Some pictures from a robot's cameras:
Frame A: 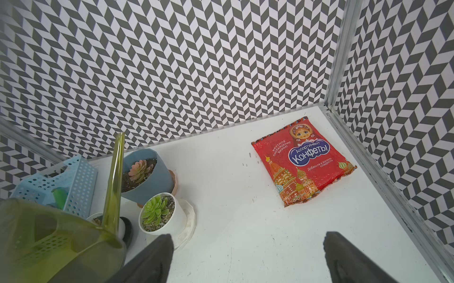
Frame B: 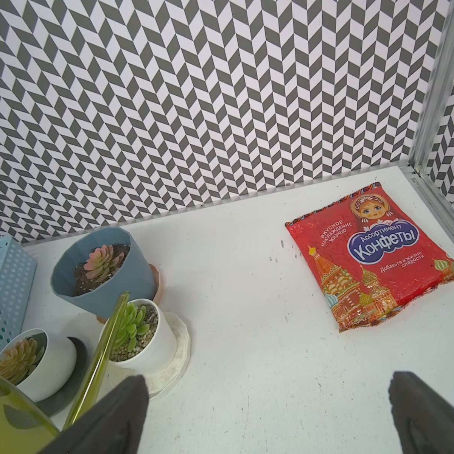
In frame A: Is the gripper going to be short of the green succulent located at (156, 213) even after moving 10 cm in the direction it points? Yes
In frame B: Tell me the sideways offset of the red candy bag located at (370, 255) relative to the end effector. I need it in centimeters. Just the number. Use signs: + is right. +19.1
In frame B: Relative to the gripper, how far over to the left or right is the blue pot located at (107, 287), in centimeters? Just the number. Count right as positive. -23.7
